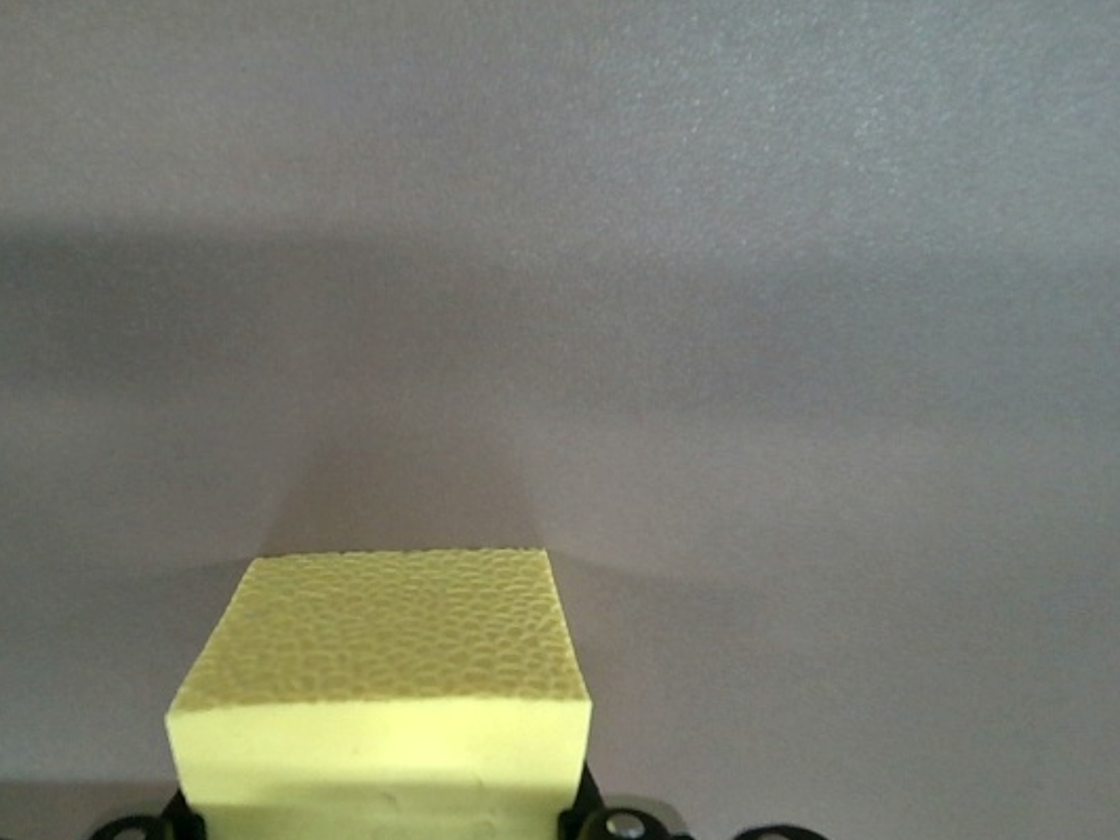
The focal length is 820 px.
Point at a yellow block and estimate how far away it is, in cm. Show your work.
Pixel: (377, 718)
Edge pixels: (173, 752), (584, 752)
Span in the image = 584 − 173 = 411 px
Real span ≈ 5.8 cm
Depth = focal length × real span / span in the image = 820 × 5.8 / 411 = 11.6 cm
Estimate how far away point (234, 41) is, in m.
0.140
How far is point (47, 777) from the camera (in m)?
0.186
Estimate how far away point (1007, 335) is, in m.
0.155
